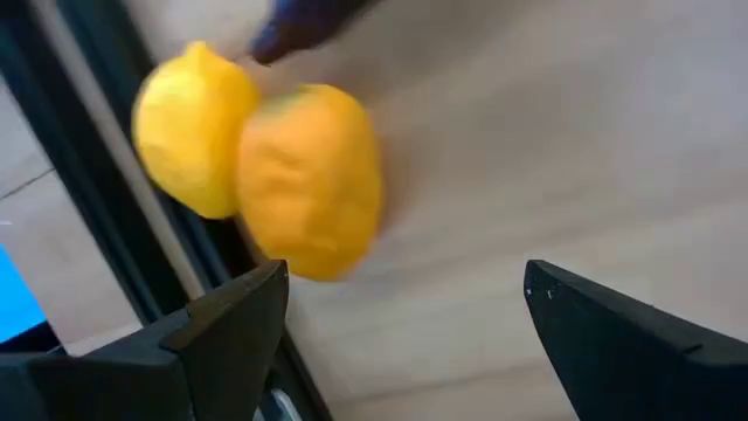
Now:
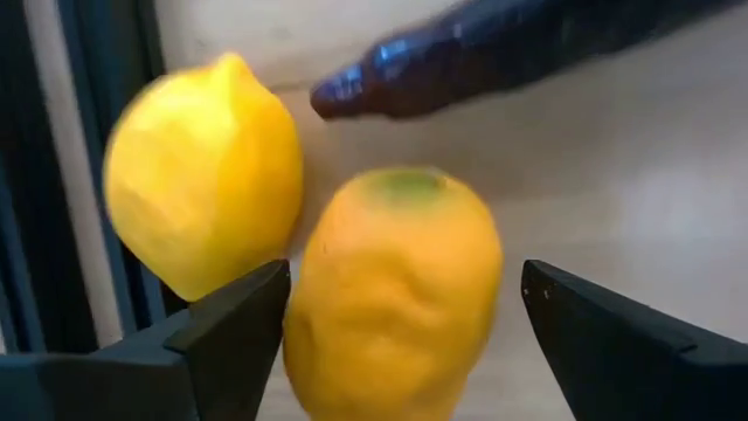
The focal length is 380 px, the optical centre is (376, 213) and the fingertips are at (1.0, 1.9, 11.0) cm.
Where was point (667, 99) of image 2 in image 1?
out of view
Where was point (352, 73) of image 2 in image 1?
[269, 25]
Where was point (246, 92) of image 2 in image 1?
[210, 65]
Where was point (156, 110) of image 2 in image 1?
[155, 90]
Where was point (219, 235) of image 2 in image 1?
[212, 161]
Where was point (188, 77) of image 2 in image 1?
[172, 63]
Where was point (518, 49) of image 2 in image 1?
out of view
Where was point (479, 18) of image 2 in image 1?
out of view
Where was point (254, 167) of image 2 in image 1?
[224, 111]
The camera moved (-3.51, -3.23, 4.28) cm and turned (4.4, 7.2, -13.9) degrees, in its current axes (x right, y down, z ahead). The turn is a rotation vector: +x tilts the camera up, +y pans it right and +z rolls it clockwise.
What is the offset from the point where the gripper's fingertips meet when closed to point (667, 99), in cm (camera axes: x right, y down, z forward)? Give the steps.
Match in image 1: out of view, so can't triangulate
Estimated depth ≈ 11.0 cm
Right of the camera ≈ 8.6 cm
Down from the camera ≈ -3.3 cm
Offset = (right, down, depth) - fingertips = (8.6, -3.3, 11.0) - (1.0, 1.9, 11.0) = (7.6, -5.2, 0.0) cm
Between the fingers? no
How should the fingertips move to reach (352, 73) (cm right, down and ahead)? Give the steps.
Match in image 1: (269, 25)
Lens distortion: small
Corrected for the turn = (269, 25) rotated by (-4.4, -7.2, 13.9) degrees = (267, 28)
Disparity in x = 267 - 352 = -85 px
Pixels from centre = 267 - 376 = -109 px
Depth = (focal length * move right - pixels from centre * move ahead) / disparity = (380 * (-3.51) - (-109) * 4.28) / (-85) = (-1333.8 - (-466.52)) / (-85) = -867.28 / (-85) = 10.2 cm
Right of the camera = (x - centre x) * depth / focal length = (352 - 376) * 10.2 / 380 = -0.6 cm
Down from the camera = (y - centre y) * depth / focal length = (73 - 213) * 10.2 / 380 = -3.8 cm
Offset = (right, down, depth) - fingertips = (-0.6, -3.8, 10.2) - (1.0, 1.9, 11.0) = (-1.6, -5.7, -0.8) cm
Between the fingers? no
